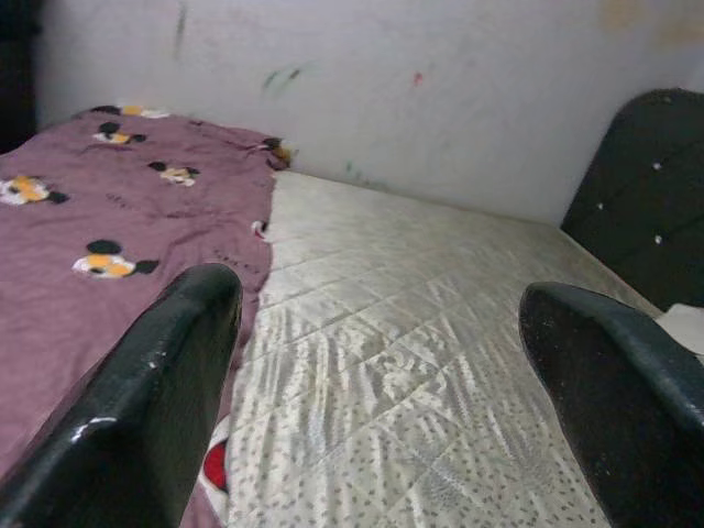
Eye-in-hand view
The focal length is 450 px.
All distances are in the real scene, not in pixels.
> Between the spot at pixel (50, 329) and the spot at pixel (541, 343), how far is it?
68.7 cm
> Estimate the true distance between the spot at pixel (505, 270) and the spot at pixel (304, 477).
88.0 cm
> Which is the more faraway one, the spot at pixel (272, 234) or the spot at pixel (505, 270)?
the spot at pixel (505, 270)
